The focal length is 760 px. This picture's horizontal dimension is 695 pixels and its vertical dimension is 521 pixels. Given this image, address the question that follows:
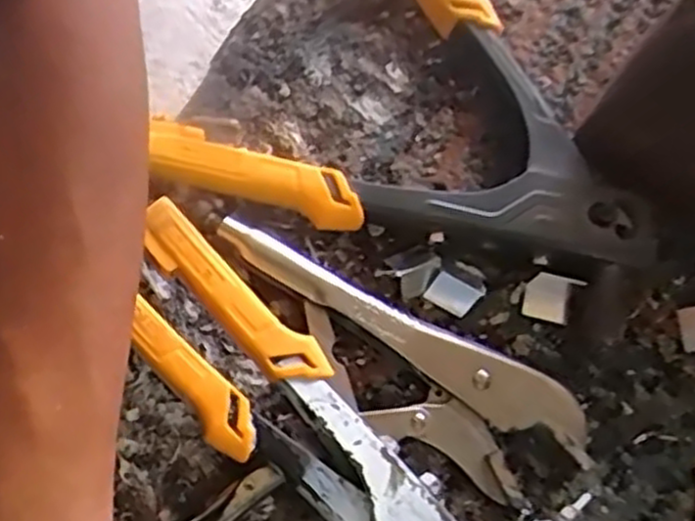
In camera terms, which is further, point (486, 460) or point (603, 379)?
point (603, 379)

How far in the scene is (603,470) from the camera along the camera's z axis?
394 millimetres

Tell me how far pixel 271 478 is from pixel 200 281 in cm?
9.7

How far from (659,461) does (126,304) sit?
0.280 metres

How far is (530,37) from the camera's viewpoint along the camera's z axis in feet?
1.517

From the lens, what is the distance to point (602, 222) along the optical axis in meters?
0.406

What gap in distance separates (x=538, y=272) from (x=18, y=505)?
27.3 cm

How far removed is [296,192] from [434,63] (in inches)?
4.57

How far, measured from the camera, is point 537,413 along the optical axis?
1.249 feet

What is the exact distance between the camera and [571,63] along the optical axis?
461 mm

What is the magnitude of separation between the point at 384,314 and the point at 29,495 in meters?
0.192

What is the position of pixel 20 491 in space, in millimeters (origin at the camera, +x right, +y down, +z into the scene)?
(-107, 76, 226)

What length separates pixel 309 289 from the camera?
37.2 centimetres

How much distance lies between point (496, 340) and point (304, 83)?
16.5 centimetres

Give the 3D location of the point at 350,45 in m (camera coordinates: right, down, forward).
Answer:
(-0.003, -0.115, 0.435)

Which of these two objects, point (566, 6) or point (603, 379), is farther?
point (566, 6)

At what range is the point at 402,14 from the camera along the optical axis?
0.451 metres

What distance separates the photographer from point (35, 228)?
0.763ft

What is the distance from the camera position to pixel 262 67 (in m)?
0.423

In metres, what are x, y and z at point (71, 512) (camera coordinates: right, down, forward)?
(-0.094, 0.087, 0.240)

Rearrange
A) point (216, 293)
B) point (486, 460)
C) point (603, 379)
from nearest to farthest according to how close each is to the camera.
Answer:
point (216, 293)
point (486, 460)
point (603, 379)

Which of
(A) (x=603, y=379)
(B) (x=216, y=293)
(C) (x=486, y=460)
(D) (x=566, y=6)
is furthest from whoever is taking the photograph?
(D) (x=566, y=6)
